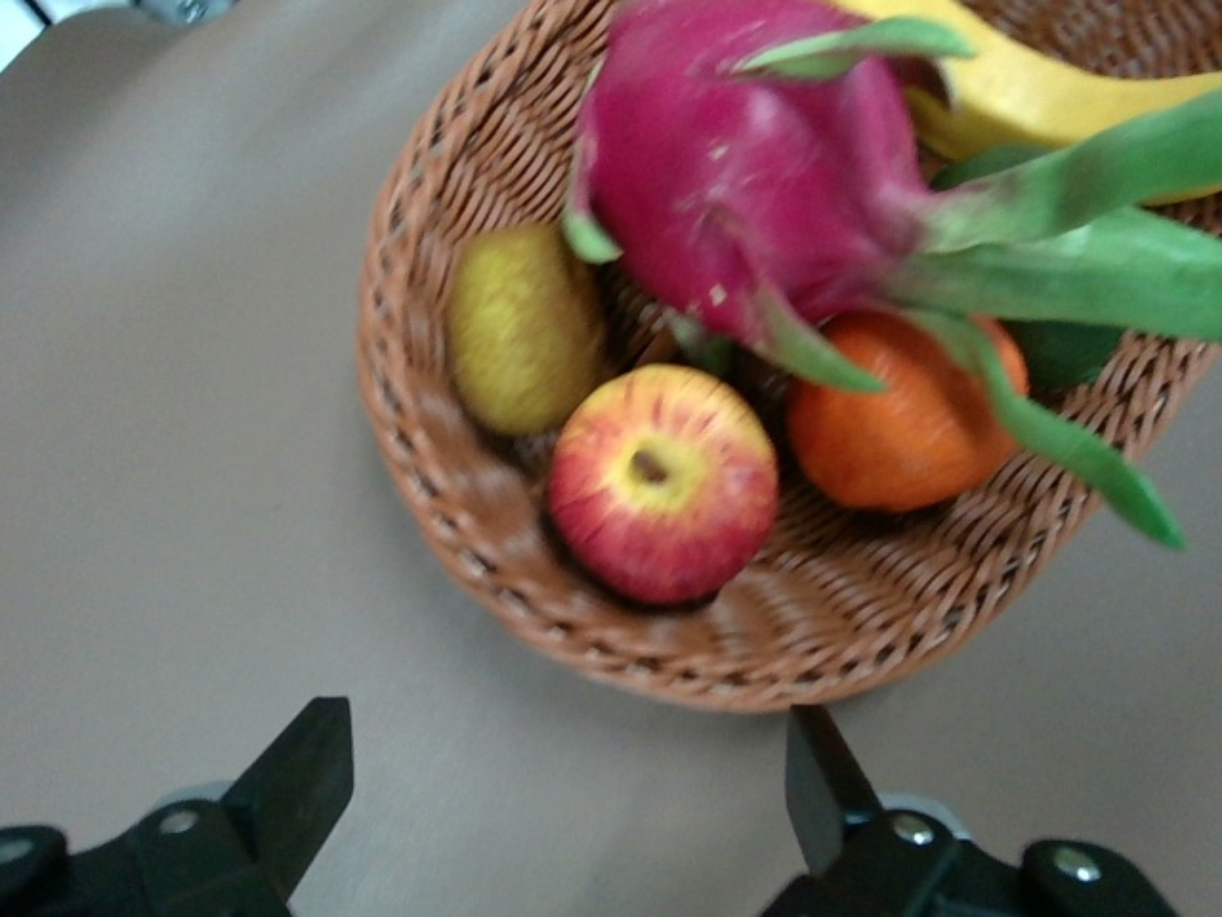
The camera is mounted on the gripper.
(1) Which has the lower depth value, the banana or the green fruit at (524, 314)?
Solution: the green fruit
(2) Does the apple measure less than 10 centimetres from side to side? True or false?
Solution: true
(3) how far is the green fruit at (524, 314) from the banana at (1012, 94) in real life
Solution: around 19.4 centimetres
